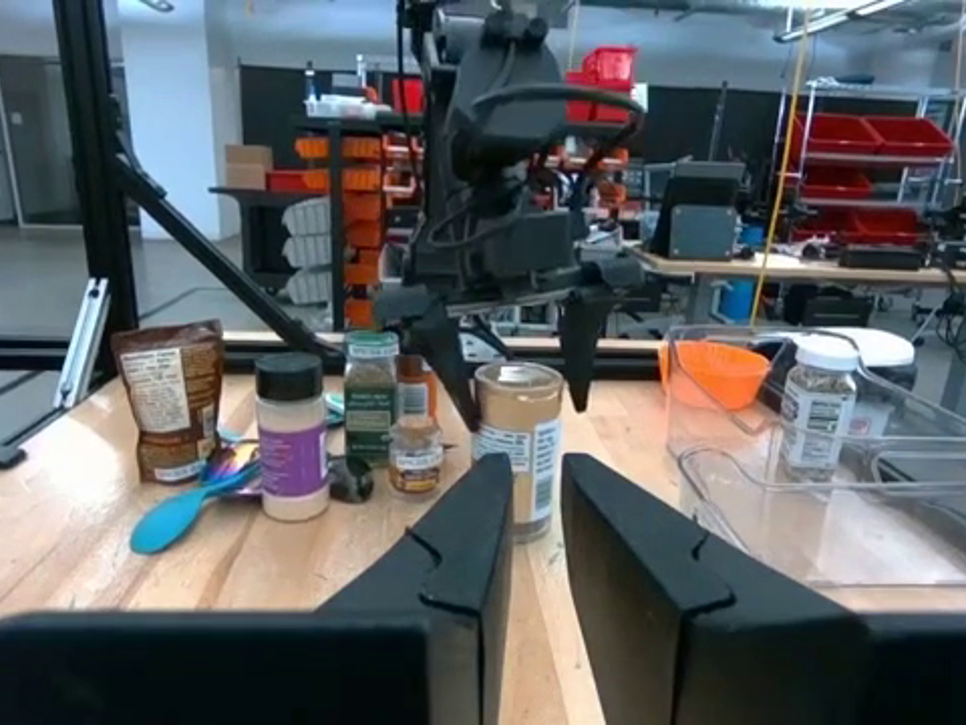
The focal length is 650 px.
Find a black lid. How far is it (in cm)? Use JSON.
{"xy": [288, 381], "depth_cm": 42.0}
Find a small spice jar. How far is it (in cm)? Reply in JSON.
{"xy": [417, 433], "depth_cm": 47.3}
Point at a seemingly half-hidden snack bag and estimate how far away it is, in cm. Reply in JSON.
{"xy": [168, 355], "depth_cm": 46.6}
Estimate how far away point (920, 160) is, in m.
3.458
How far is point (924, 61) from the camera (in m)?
4.667
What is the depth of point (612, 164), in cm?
223.6
